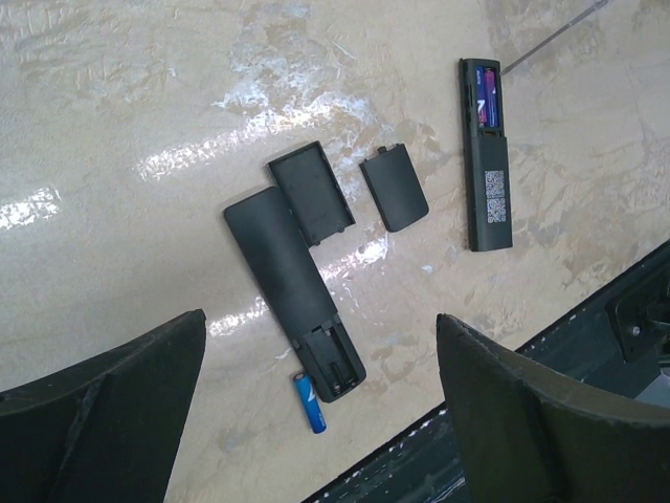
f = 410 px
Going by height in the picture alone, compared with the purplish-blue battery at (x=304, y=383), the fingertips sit higher.
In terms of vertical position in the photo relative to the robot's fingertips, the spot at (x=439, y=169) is further up.
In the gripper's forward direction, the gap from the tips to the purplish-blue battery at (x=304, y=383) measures 3.7 centimeters.
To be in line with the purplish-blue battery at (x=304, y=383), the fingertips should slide 1.7 centimeters to the left.
